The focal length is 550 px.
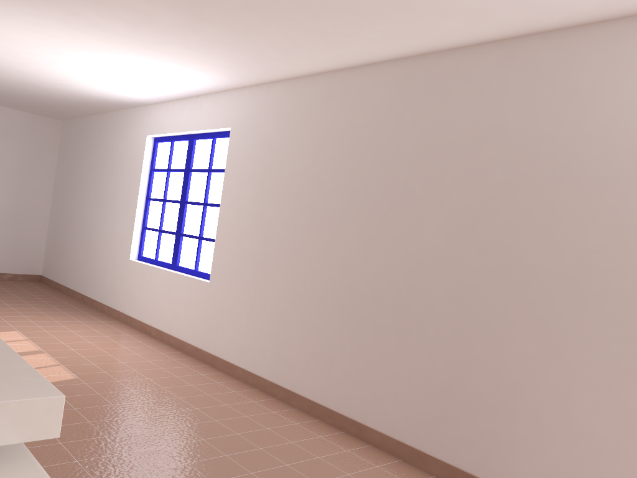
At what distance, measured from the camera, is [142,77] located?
5.11 m

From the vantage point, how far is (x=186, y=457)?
9.60ft

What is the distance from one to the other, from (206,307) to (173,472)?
94.4 inches

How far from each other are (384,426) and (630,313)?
1.61 metres

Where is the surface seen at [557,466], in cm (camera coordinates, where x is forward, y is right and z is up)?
(266, 116, -110)

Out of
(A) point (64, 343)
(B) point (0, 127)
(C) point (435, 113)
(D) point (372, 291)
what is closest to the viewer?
(C) point (435, 113)

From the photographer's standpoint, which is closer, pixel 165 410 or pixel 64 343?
pixel 165 410

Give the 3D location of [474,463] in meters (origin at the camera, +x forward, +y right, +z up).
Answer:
(2.98, 0.84, -1.21)

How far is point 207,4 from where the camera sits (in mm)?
3186

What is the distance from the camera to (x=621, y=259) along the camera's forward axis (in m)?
2.55

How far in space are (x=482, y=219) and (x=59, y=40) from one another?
3.49 metres

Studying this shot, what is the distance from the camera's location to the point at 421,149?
11.3 feet

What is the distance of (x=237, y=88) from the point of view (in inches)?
197

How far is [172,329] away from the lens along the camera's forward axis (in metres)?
5.46

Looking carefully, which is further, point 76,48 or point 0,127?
point 0,127

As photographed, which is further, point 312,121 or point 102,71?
point 102,71

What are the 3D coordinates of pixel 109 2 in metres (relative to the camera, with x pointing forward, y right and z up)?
(3.37, -1.27, 1.44)

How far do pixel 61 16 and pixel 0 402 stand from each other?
10.9 feet

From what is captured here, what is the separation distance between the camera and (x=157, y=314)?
571cm

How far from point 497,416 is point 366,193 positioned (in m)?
1.62

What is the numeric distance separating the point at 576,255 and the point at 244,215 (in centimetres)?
281

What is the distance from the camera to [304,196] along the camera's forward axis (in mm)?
4213

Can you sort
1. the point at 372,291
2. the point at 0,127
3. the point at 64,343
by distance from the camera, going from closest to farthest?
1. the point at 372,291
2. the point at 64,343
3. the point at 0,127
